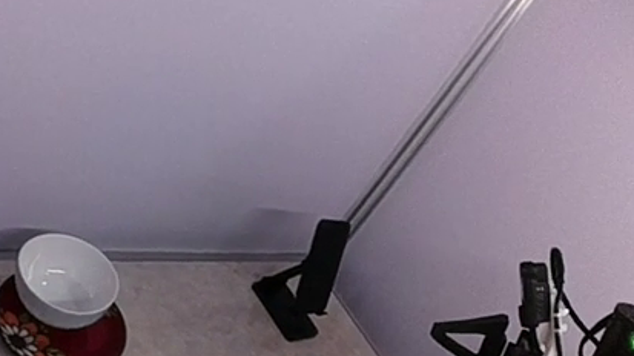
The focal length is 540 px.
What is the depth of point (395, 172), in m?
0.951
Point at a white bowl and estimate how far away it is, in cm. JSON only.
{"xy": [66, 281], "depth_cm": 60.9}
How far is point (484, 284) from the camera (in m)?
0.841
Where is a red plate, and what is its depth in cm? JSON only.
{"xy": [80, 352], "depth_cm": 58.3}
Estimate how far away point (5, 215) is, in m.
0.619
